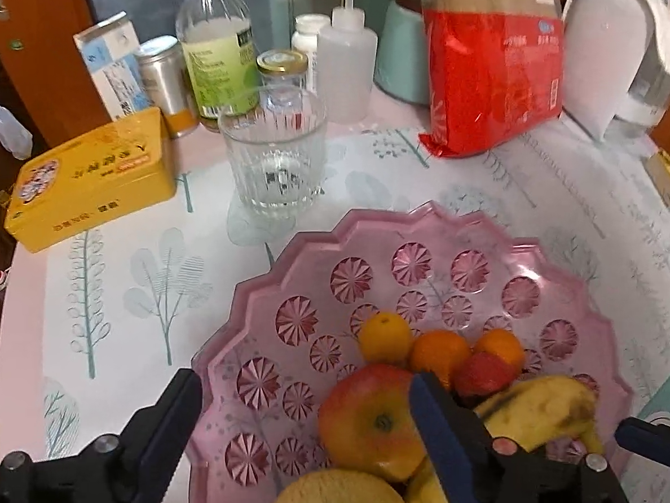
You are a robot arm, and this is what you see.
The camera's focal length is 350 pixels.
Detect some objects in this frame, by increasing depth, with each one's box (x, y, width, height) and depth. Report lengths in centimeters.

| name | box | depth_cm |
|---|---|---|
| red apple | [318, 364, 108, 118] | 15.9 |
| orange tangerine | [473, 329, 52, 45] | 18.6 |
| orange tangerine | [408, 329, 63, 62] | 19.2 |
| clear drinking glass | [218, 85, 109, 133] | 23.5 |
| yellow box | [5, 107, 171, 145] | 26.6 |
| silver can | [135, 35, 64, 103] | 27.2 |
| white squeeze bottle | [317, 6, 61, 118] | 27.9 |

